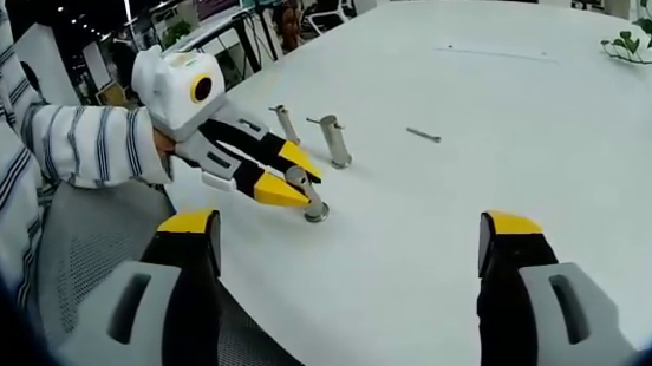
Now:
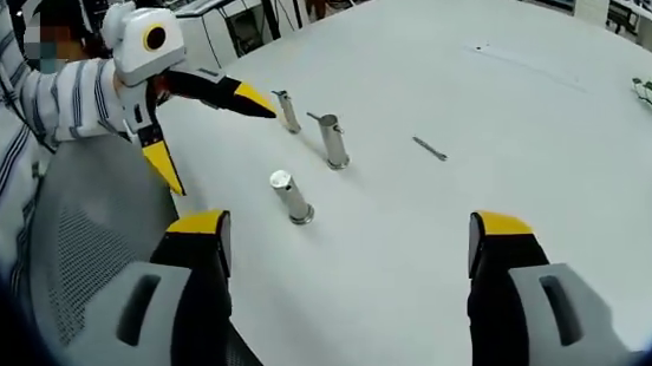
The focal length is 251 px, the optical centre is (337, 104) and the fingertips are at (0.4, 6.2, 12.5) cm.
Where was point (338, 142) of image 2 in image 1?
[339, 140]
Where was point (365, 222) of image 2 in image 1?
[378, 208]
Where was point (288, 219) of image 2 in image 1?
[304, 217]
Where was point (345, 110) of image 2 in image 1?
[339, 117]
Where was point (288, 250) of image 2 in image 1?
[306, 248]
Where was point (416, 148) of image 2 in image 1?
[411, 137]
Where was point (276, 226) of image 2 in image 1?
[293, 225]
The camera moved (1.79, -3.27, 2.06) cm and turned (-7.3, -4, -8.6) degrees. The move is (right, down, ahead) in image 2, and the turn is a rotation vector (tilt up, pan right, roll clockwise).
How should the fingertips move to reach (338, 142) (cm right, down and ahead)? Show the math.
Match in image 1: (339, 140)
Lens distortion: small
With the camera's turn undone = (339, 140) rotated by (7.3, 4, 8.6) degrees = (353, 109)
Shift in y = 109 − 142 = -33 px
Pixels from centre = 109 − 104 = 5 px
Depth = (focal length × move down − pixels from centre × move ahead) ÷ shift = (251 × (-3.27) − 5 × 2.06) ÷ (-33) = (-820.77 − 10.3) ÷ (-33) = -831.07 ÷ (-33) = 25.2 cm
Right of the camera = (x − centre x) × depth ÷ focal length = (338 − 337) × 25.2 ÷ 251 = 0.1 cm
Down from the camera = (y − centre y) × depth ÷ focal length = (142 − 104) × 25.2 ÷ 251 = 3.8 cm
Offset = (right, down, depth) − fingertips = (0.1, 3.8, 25.2) − (0.4, 6.2, 12.5) = (-0.3, -2.4, 12.7) cm
Would the fingertips close on that exact spot? no
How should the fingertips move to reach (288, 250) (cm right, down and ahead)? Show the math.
Match in image 1: (306, 248)
Lens distortion: too large to triangulate
Estimated depth ≈ 20.1 cm
Right of the camera ≈ -4.5 cm
Down from the camera ≈ 13.6 cm
Offset = (right, down, depth) − fingertips = (-4.5, 13.6, 20.1) − (0.4, 6.2, 12.5) = (-4.9, 7.4, 7.6) cm
Would the fingertips close on that exact spot? no
